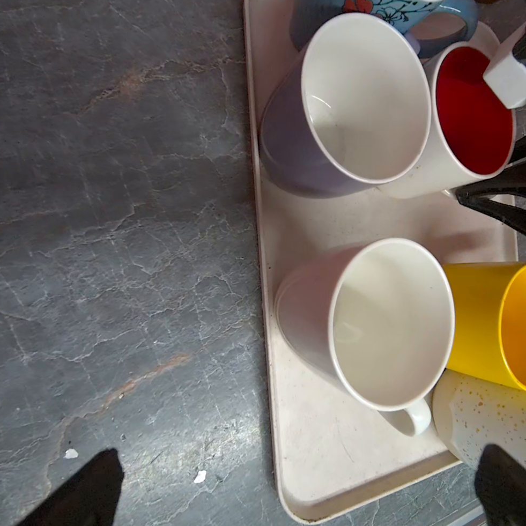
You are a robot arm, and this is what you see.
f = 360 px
Relative to the gripper, the plain white cup at x=376, y=275 is on the right.
Along the gripper's pointing direction, the plain white cup at x=376, y=275 lies ahead of the fingertips by 142 mm.
